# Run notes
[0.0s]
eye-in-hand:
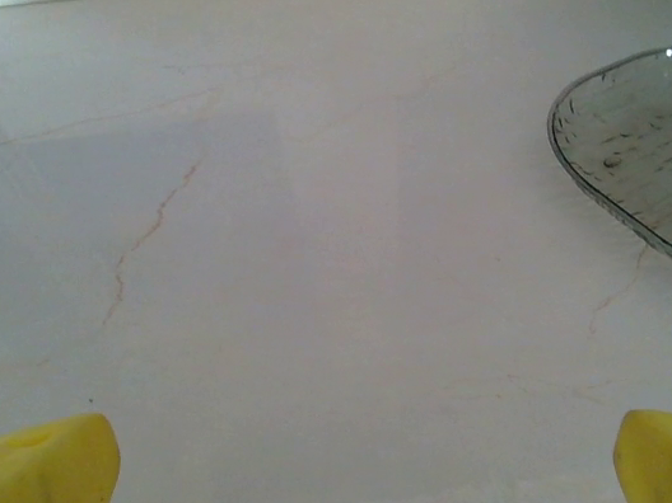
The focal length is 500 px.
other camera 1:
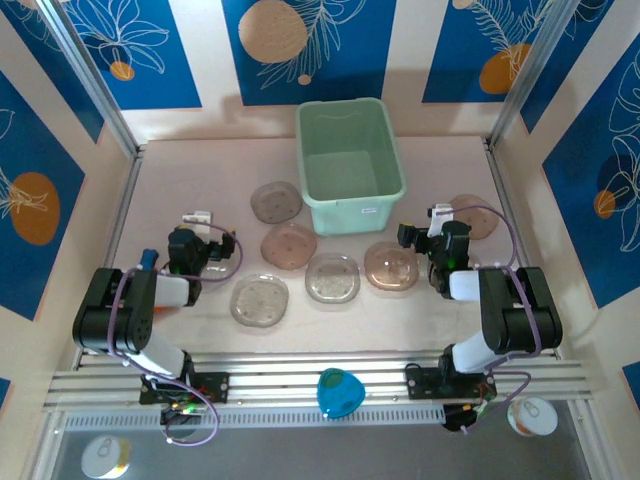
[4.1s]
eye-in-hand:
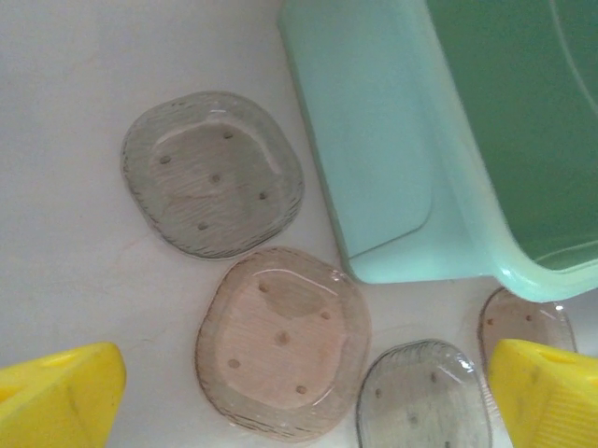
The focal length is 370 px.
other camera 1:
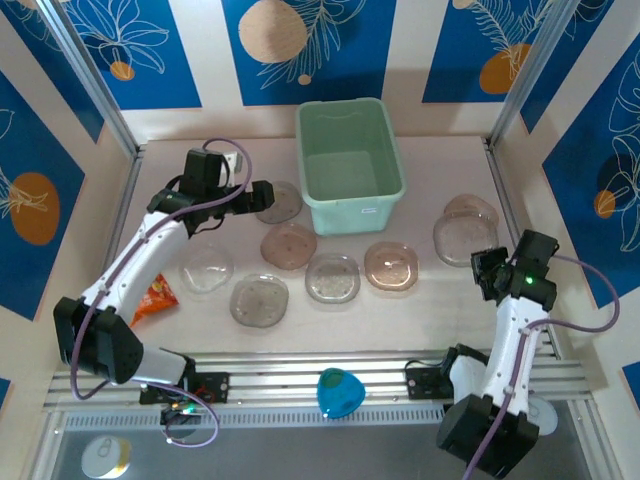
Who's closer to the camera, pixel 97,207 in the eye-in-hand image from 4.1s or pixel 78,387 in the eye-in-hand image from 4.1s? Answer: Pixel 78,387 in the eye-in-hand image from 4.1s is closest.
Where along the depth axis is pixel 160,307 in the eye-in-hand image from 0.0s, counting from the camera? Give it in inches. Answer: Roughly 7.7 inches from the viewpoint.
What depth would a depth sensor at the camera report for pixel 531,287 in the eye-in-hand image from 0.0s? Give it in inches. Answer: About 7.2 inches from the camera.
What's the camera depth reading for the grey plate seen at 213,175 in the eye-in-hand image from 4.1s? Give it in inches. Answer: 12.9 inches from the camera.
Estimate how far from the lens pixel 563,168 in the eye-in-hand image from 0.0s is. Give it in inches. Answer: It's 8.7 inches away.
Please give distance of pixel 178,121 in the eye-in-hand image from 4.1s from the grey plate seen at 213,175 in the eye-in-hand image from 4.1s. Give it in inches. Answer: approx 2.3 inches
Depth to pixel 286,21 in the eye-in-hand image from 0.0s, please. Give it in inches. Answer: Depth: 13.4 inches.
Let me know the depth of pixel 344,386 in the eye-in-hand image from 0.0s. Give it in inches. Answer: That's 6.5 inches.
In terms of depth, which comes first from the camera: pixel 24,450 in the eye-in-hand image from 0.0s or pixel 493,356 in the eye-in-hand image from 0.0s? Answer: That would be pixel 24,450 in the eye-in-hand image from 0.0s.
